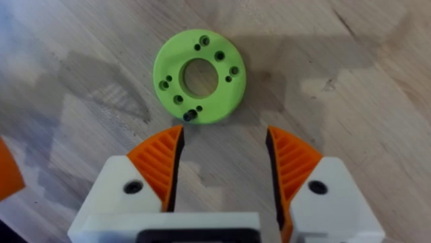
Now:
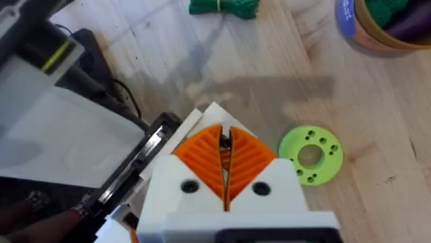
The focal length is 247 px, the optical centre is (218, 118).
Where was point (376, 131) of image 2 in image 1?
[282, 20]
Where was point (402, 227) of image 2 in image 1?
[372, 143]
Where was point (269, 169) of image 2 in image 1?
on the gripper
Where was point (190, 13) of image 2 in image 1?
out of view
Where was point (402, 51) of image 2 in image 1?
out of view
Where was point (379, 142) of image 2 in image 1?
[292, 34]
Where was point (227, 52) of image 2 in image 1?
out of view
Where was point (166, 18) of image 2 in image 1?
out of view
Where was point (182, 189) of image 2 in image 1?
on the gripper
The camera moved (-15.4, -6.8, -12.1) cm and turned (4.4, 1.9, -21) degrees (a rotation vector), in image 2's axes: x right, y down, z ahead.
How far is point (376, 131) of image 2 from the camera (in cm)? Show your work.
Same point in image 1: (282, 20)
Lens distortion: small
Corrected for the turn = (282, 20) rotated by (-4.4, -1.9, 21) degrees = (299, 68)
Parallax in x = 299 - 376 = -77 px
Pixels from centre = 299 - 218 = 81 px
Depth = (focal length * move right - pixels from centre * move ahead) / parallax = (247 * (-15.4) - 81 * (-12.1)) / (-77) = (-3803.8 - (-980.1)) / (-77) = -2823.7 / (-77) = 36.7 cm
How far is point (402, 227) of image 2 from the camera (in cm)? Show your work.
Same point in image 1: (372, 143)
Lens distortion: small
Corrected for the turn = (372, 143) rotated by (-4.4, -1.9, 21) degrees = (341, 214)
Parallax in x = 341 - 402 = -61 px
Pixels from centre = 341 - 218 = 123 px
Depth = (focal length * move right - pixels from centre * move ahead) / parallax = (247 * (-15.4) - 123 * (-12.1)) / (-61) = (-3803.8 - (-1488.3)) / (-61) = -2315.5 / (-61) = 38.0 cm
